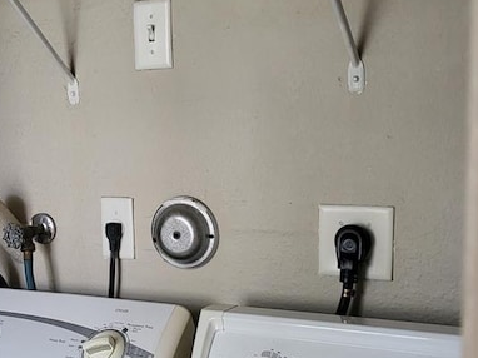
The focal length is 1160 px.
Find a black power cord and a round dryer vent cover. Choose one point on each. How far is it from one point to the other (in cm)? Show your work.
Black power cord: pixel (350, 262), depth ≈ 174.7 cm
Round dryer vent cover: pixel (184, 232), depth ≈ 190.9 cm
Difference across the image ≈ 24.9 cm
Depth difference = 190.9 − 174.7 = 16.2 cm
Straight-line distance = √(difference across the image² + depth difference²) = √(24.9² + 16.2²) = 29.7 cm
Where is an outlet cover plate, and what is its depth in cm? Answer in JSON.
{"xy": [364, 219], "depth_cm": 175.6}
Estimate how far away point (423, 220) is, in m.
1.71
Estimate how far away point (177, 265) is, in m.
1.95
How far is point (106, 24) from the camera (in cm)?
193.5
